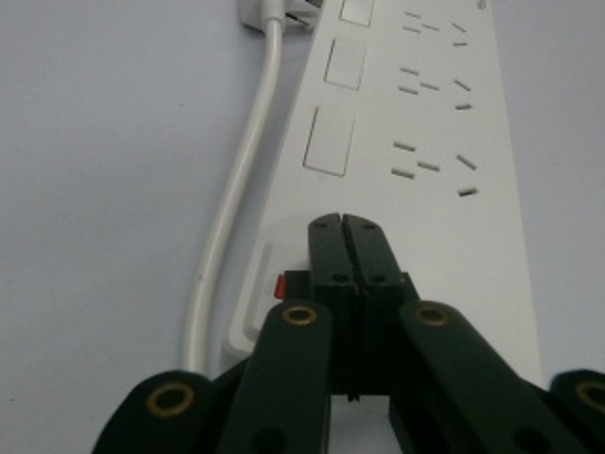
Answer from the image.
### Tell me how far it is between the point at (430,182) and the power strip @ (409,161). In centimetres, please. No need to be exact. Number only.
1

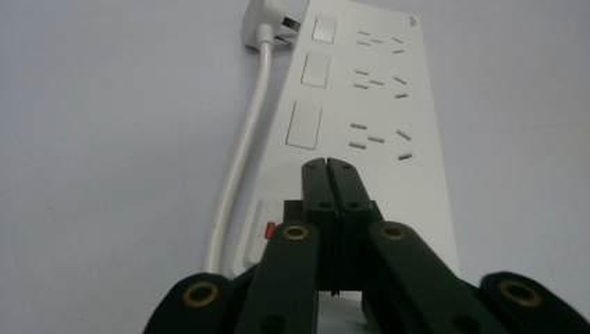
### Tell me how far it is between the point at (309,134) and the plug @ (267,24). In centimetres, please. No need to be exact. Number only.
10

